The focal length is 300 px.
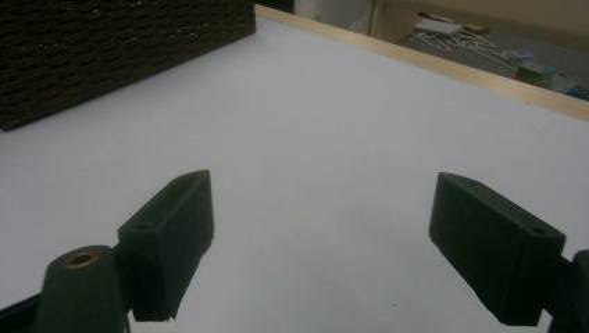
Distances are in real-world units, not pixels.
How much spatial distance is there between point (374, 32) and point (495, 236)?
193.3 cm

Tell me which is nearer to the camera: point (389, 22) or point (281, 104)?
point (281, 104)

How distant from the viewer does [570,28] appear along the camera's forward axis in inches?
47.01

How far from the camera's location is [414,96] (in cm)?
36.8

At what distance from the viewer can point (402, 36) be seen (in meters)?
2.064

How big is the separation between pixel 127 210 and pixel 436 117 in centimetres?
32.4

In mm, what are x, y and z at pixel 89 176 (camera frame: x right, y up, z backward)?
(-190, -10, -278)

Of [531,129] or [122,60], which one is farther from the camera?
[122,60]

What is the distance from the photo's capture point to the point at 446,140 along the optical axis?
30.8cm

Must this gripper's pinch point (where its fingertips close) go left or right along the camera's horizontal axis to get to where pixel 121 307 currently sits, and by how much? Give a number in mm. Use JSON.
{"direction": "left", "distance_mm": 38}

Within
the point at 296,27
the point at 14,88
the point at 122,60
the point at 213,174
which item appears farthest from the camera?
the point at 296,27

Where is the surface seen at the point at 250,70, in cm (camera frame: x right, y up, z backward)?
(-6.0, 13.5, -42.1)

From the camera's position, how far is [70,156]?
0.298 m

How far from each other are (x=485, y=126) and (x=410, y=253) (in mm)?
191

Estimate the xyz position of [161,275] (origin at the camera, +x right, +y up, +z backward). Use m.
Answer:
(-0.029, -0.024, -0.067)

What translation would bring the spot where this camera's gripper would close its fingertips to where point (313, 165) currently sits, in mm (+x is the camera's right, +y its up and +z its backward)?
(9, 7, -172)

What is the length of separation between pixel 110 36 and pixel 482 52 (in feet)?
7.253

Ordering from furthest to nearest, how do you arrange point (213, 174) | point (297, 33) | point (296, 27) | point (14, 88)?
point (296, 27)
point (297, 33)
point (14, 88)
point (213, 174)

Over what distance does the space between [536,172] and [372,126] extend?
0.155 meters

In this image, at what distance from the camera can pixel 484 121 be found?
33.1cm

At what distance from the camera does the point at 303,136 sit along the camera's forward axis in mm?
316

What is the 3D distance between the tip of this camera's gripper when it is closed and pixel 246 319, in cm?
12.4

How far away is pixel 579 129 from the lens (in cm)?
31.7

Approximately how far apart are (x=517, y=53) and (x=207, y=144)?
2241 millimetres

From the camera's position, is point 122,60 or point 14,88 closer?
point 14,88

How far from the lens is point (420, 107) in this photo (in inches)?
13.84

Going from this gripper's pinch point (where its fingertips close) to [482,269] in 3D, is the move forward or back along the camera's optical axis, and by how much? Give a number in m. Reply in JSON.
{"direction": "back", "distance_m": 0.035}
